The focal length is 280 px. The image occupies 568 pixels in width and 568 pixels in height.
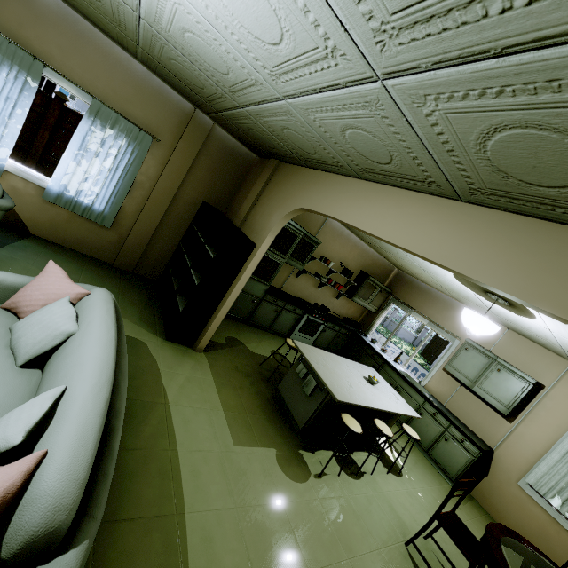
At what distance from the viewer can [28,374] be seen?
5.59 ft

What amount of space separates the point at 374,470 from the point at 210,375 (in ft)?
8.10

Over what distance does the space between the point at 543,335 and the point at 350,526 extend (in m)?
3.72

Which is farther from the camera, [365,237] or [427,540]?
[365,237]

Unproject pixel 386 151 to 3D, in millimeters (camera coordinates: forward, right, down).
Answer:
(1807, 652, -844)

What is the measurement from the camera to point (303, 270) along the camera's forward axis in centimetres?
626

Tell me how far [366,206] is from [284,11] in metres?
1.52

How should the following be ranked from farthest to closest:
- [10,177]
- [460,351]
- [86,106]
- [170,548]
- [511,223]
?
1. [86,106]
2. [460,351]
3. [10,177]
4. [170,548]
5. [511,223]

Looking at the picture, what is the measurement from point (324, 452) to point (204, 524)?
193 cm

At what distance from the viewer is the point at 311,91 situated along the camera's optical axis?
1688mm

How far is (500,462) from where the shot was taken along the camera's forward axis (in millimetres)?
4836

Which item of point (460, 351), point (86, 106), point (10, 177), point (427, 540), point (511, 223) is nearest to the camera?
point (511, 223)

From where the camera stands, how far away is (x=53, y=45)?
340 cm

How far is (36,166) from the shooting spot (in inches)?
310

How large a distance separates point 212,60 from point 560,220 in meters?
2.48

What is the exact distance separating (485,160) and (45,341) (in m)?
2.60

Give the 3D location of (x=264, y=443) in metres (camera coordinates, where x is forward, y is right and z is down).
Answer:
(3.10, -0.21, 1.74)

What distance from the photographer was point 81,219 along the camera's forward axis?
4262 mm

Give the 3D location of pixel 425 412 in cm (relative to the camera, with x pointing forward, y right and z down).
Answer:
(545, 272, 246)

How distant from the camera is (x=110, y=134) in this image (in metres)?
3.94

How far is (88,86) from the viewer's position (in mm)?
3672

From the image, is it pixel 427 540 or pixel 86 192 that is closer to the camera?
pixel 427 540

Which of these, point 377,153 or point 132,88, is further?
point 132,88
